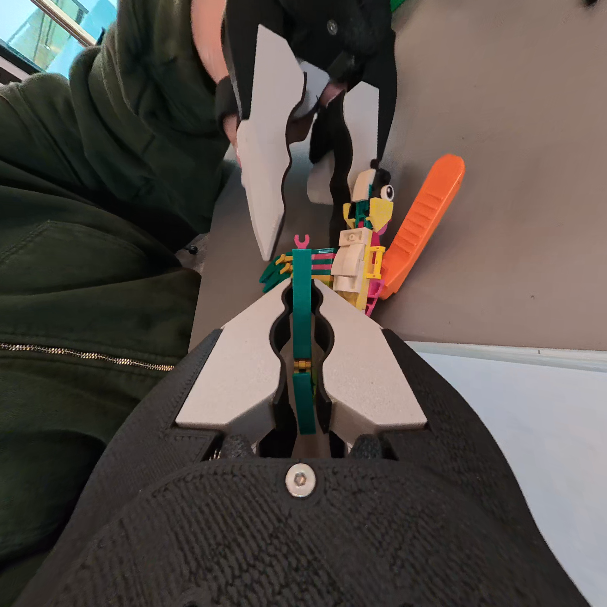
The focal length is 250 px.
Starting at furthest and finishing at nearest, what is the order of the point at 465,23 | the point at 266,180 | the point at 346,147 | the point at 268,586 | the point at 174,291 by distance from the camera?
the point at 174,291
the point at 465,23
the point at 346,147
the point at 266,180
the point at 268,586

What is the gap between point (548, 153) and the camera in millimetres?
118

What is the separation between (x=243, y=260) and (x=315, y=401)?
0.164 metres

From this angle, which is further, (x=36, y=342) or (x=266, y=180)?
(x=36, y=342)

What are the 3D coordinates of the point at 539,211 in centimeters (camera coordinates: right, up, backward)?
(10.5, 4.1, -11.3)

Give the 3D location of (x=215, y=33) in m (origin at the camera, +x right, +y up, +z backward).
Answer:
(-0.052, 0.161, -0.152)

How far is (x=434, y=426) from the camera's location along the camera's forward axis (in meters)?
0.064

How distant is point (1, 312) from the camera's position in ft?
0.682

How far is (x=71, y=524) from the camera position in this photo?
1.88 inches

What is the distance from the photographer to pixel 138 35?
18.8 cm

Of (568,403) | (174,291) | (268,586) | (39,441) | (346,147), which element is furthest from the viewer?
(174,291)

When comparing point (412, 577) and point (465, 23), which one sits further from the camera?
point (465, 23)

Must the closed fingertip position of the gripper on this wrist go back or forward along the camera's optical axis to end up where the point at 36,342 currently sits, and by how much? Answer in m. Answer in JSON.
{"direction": "forward", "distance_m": 0.064}

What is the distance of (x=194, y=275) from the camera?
0.335 m

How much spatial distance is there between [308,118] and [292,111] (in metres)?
0.047

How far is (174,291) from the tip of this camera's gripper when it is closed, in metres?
0.209

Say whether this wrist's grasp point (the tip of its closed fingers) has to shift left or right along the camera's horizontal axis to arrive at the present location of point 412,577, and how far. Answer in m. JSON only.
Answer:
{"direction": "right", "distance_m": 0.017}

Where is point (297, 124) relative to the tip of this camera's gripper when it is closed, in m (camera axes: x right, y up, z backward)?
(-0.003, 0.102, -0.011)

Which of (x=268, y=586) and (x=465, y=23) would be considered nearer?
(x=268, y=586)

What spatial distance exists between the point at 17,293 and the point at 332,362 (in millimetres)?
292

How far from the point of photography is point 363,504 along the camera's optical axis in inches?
1.84

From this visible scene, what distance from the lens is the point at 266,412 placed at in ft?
0.229

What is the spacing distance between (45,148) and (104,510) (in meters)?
0.382

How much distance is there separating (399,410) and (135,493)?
62mm

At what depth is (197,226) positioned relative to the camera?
36.3 centimetres

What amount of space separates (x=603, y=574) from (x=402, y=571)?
8.7 cm

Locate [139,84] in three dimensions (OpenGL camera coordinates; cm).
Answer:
(-13.5, 18.1, -21.1)
